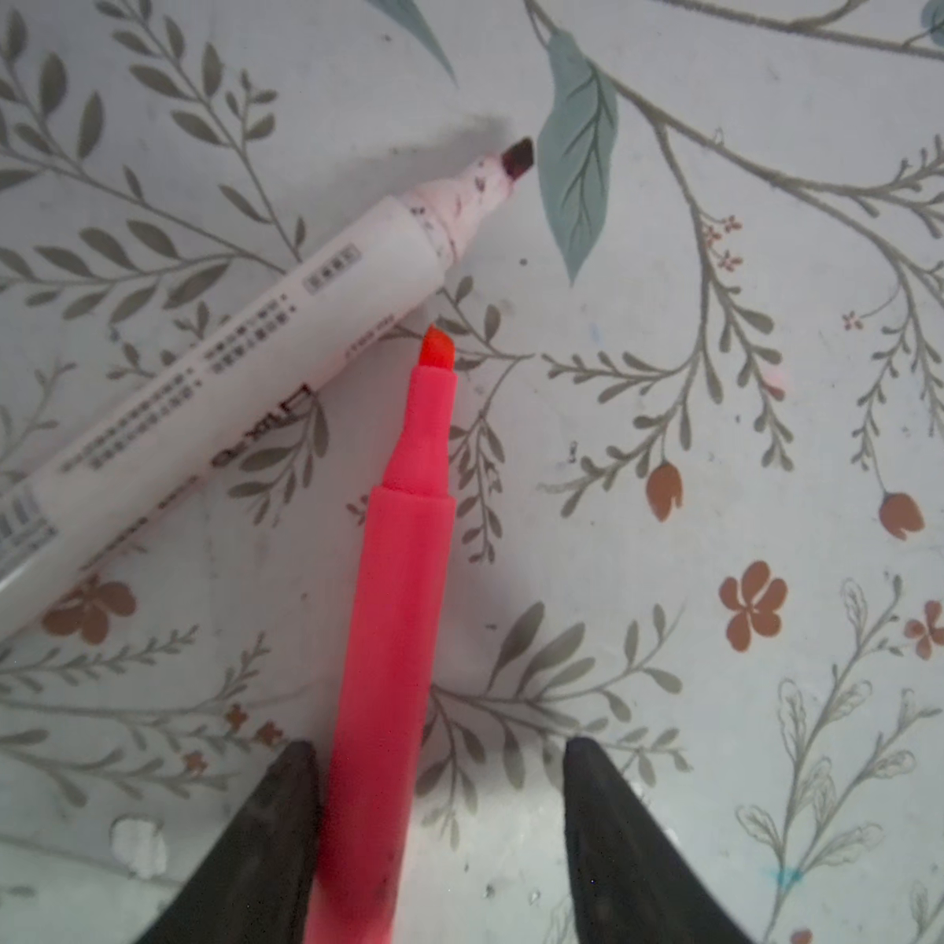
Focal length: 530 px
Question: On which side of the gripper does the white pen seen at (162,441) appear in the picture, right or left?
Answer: Left

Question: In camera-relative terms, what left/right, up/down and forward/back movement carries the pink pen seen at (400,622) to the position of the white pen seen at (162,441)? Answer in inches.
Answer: 1.3 inches left; 1.1 inches up; 0.4 inches back

